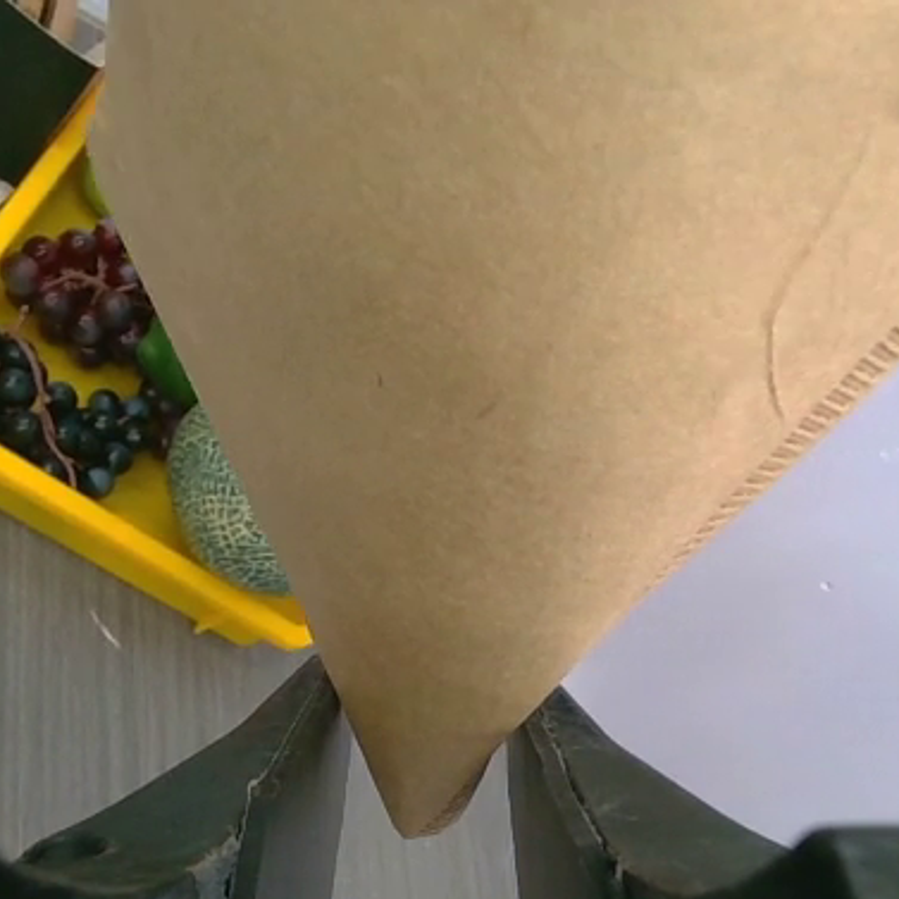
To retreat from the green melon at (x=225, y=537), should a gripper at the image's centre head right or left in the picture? right
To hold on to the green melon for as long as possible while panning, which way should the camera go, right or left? left
